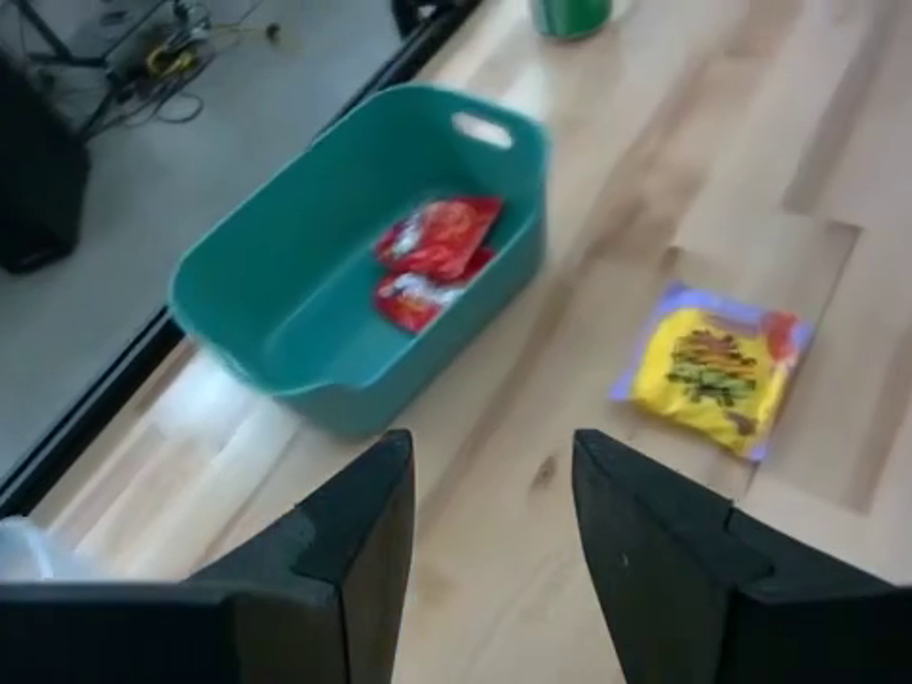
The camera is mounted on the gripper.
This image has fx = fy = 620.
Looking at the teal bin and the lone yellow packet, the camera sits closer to the lone yellow packet.
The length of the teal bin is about 0.22 m.
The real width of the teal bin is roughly 0.16 m.
